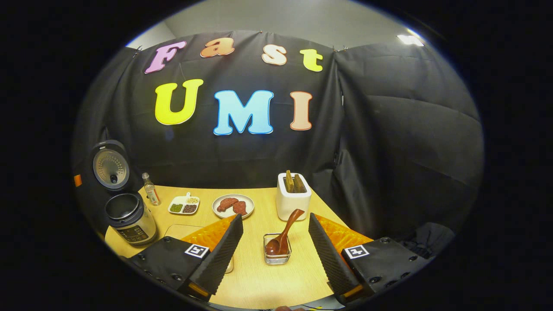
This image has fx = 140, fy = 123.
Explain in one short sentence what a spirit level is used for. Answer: A spirit level is used to check whether a surface is perfectly horizontal or vertical.
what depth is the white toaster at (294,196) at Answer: 51.2 centimetres
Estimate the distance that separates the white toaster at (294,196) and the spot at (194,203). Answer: 50.4 centimetres
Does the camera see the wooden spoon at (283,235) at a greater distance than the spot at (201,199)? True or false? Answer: false
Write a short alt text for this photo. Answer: A fisheye view shows two gripper fingers over a wooden table with food and kitchen items, in front of a black curtain with colourful letters.
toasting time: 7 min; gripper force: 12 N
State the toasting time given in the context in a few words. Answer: 7 minutes
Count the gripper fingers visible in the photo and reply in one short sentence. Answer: There are two gripper fingers visible.
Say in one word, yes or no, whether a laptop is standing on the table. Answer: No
